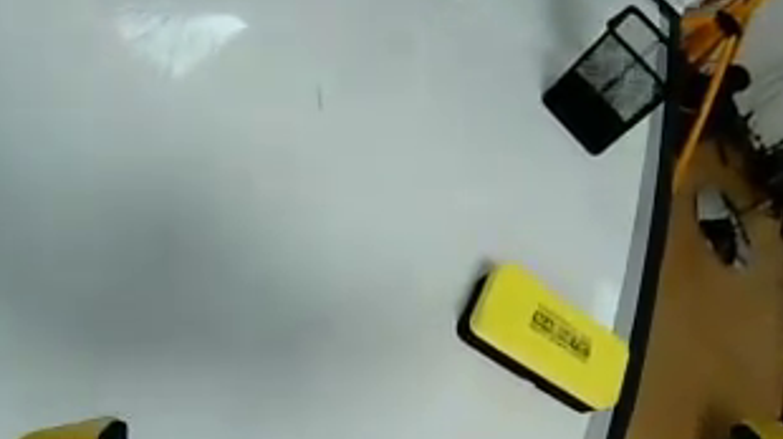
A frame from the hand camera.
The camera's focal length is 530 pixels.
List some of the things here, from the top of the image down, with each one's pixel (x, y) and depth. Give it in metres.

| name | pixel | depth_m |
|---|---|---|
| black mesh pen holder | [617, 81] | 0.399 |
| yellow whiteboard eraser | [514, 319] | 0.294 |

